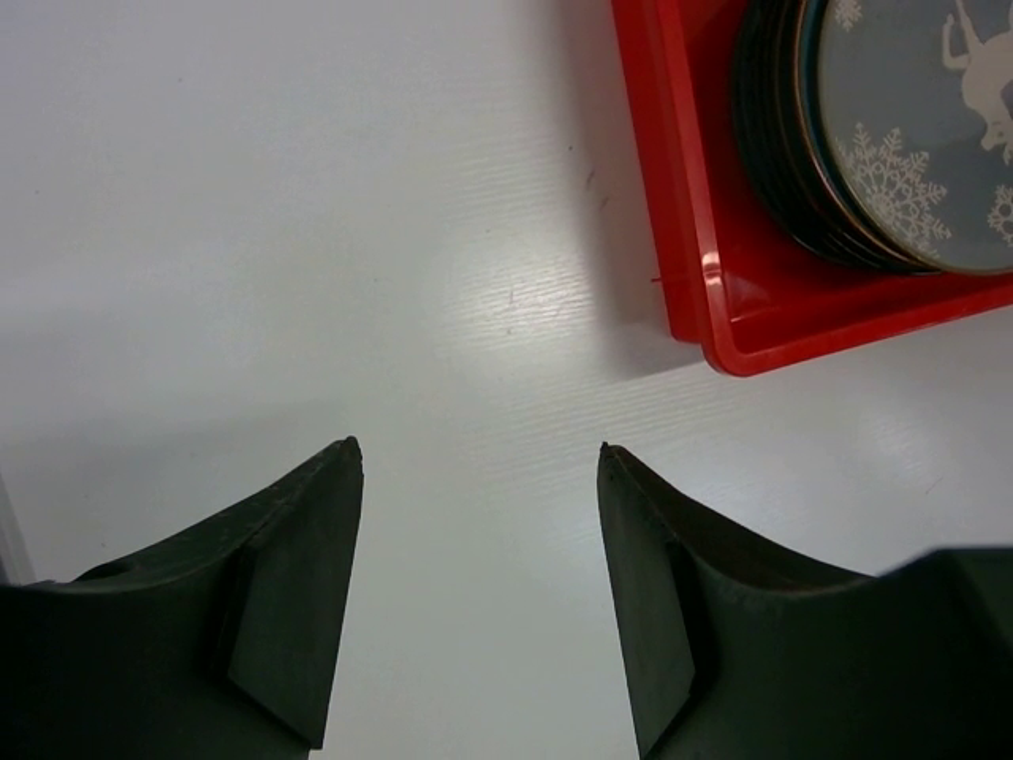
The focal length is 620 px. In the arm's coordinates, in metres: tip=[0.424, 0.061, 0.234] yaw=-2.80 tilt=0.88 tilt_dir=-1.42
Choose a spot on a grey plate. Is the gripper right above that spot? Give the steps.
Grey plate: at (915, 72)
Going straight down, the gripper lands at: (416, 407)
Offset right in the picture ≈ 0.276 m
Offset up in the picture ≈ 0.189 m
Picture right, in the arm's axes = (cos(yaw), sin(yaw)) = (cos(-2.80), sin(-2.80)) = (-0.942, -0.335)
Picture up, in the arm's axes = (-sin(yaw), cos(yaw)) = (0.335, -0.942)
Move = offset right · picture right + offset up · picture up = 0.276 · (-0.942, -0.335) + 0.189 · (0.335, -0.942) = (-0.197, -0.270) m
New position = tip + move = (0.424, 0.061) + (-0.197, -0.270) = (0.227, -0.209) m
Length of the move = √((-0.197)² + (-0.270)²) = 0.334 m
Lined up (within 0.02 m)? 0.334 ≥ 0.02, so no
